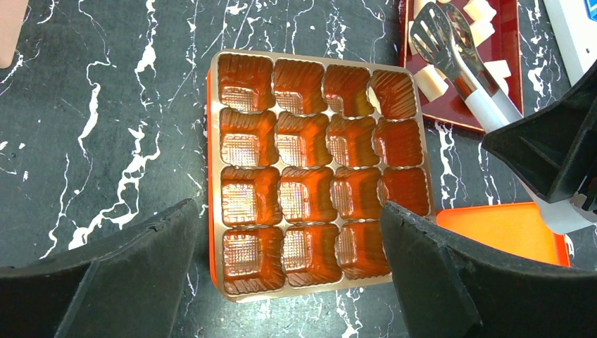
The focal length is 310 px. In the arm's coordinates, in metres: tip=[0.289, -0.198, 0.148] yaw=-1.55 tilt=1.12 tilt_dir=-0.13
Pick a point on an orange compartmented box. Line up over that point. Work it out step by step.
Orange compartmented box: pixel (317, 149)
Going straight down, the gripper lands at: (250, 221)
Gap right in the picture ≈ 0.055 m
Gap up in the picture ≈ 0.063 m
Picture right, in the arm's axes = (cos(yaw), sin(yaw)) = (cos(-1.55), sin(-1.55)) = (0.021, -1.000)
Picture up, in the arm's axes = (-sin(yaw), cos(yaw)) = (1.000, 0.021)
Move = gap right * picture right + gap up * picture up = 0.055 * (0.021, -1.000) + 0.063 * (1.000, 0.021) = (0.064, -0.054) m
New position = tip + move = (0.289, -0.198) + (0.064, -0.054) = (0.353, -0.252) m
Distance to move = sqrt(0.064^2 + (-0.054)^2) = 0.084 m
Already lined up (within 0.02 m)? 0.084 >= 0.02, so no
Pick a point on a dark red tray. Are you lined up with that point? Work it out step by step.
Dark red tray: pixel (446, 109)
Going straight down, the gripper lands at: (250, 221)
Gap right in the picture ≈ 0.227 m
Gap up in the picture ≈ 0.132 m
Picture right, in the arm's axes = (cos(yaw), sin(yaw)) = (cos(-1.55), sin(-1.55)) = (0.021, -1.000)
Picture up, in the arm's axes = (-sin(yaw), cos(yaw)) = (1.000, 0.021)
Move = gap right * picture right + gap up * picture up = 0.227 * (0.021, -1.000) + 0.132 * (1.000, 0.021) = (0.137, -0.224) m
New position = tip + move = (0.289, -0.198) + (0.137, -0.224) = (0.426, -0.422) m
Distance to move = sqrt(0.137^2 + (-0.224)^2) = 0.263 m
Lined up (within 0.02 m)? 0.263 >= 0.02, so no
